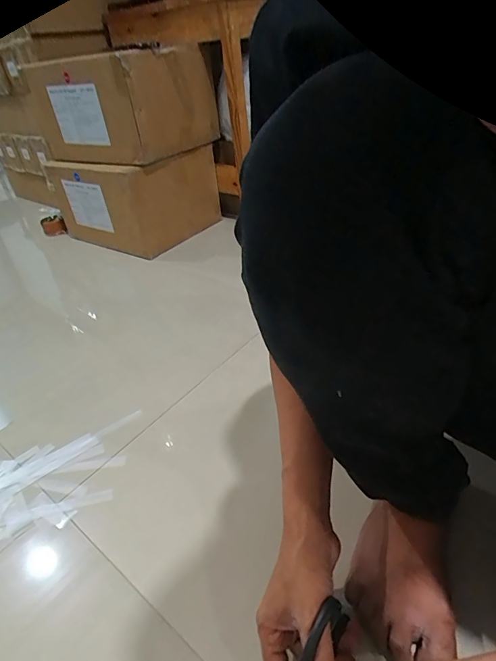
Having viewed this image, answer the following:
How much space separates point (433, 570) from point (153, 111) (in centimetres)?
109.8

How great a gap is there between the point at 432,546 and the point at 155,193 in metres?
1.03

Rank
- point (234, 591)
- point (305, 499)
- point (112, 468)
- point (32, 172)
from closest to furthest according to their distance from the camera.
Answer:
point (305, 499) < point (234, 591) < point (112, 468) < point (32, 172)

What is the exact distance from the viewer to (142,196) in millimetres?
1081

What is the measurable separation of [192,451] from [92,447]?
0.551 ft

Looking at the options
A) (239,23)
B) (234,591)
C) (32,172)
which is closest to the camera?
(234,591)

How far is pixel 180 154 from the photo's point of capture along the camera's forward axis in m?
1.16

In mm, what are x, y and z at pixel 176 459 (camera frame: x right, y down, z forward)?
(-108, 196, 599)

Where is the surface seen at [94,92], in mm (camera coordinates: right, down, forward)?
(-402, -621, 1034)

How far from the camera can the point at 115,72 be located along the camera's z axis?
921 millimetres

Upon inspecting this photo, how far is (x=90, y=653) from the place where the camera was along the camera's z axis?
422mm

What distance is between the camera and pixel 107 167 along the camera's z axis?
1.09m

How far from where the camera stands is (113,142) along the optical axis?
1058mm

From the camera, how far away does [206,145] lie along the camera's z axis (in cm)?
123.3

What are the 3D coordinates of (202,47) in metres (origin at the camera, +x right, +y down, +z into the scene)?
(-0.126, -0.779, 1.091)

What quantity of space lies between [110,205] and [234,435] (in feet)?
2.72

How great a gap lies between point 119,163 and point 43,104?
0.29 meters

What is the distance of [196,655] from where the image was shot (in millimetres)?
405

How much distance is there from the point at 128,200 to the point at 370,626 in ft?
3.47

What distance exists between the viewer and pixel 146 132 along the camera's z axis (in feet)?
3.35

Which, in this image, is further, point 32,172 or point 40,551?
point 32,172

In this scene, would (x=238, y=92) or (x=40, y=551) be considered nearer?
(x=40, y=551)

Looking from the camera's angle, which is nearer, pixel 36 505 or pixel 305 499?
pixel 305 499
